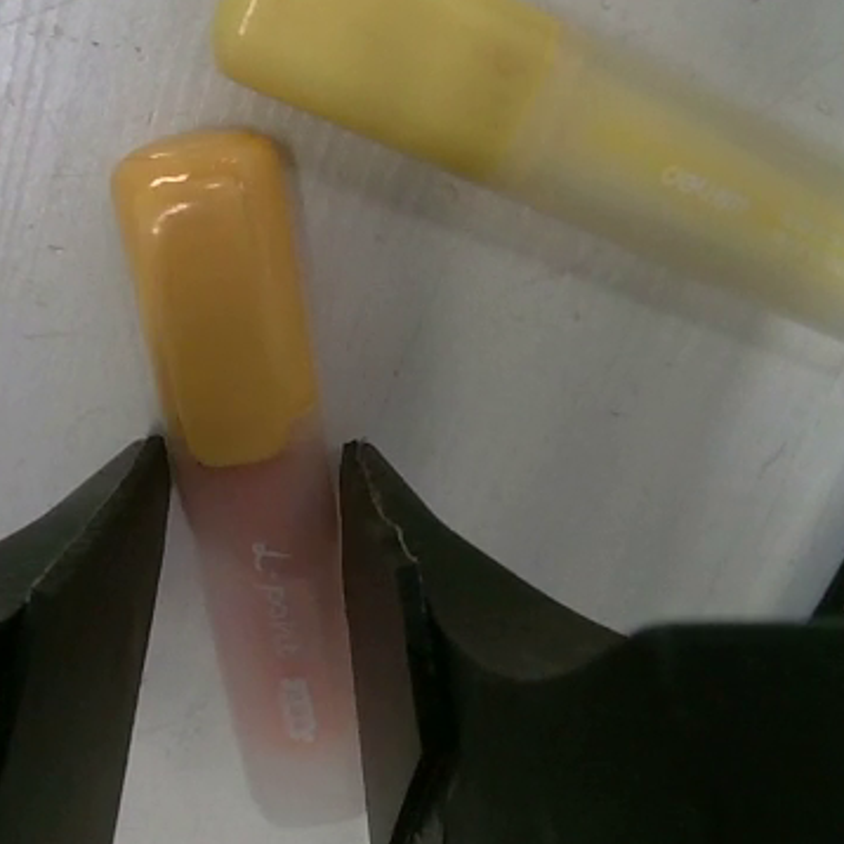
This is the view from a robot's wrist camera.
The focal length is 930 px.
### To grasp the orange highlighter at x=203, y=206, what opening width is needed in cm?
2.3 cm

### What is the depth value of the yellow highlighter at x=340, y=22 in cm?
11.3 cm

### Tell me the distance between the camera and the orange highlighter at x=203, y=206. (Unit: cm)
12.2 cm

